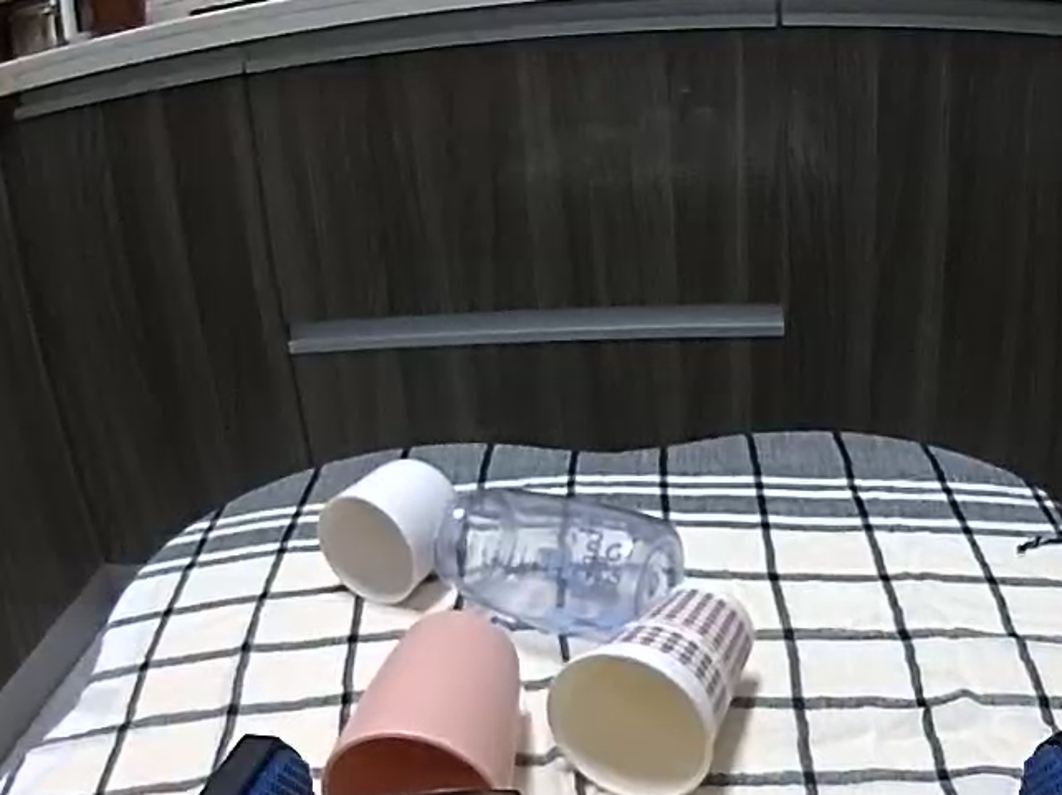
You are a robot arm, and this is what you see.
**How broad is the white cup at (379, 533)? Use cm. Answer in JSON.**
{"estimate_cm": 8.5}

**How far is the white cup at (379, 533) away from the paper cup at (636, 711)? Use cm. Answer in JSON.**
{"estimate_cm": 20.5}

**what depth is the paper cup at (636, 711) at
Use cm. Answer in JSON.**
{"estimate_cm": 41.1}

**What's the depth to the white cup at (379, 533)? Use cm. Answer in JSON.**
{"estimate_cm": 54.1}

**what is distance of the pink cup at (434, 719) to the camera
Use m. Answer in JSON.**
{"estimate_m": 0.370}

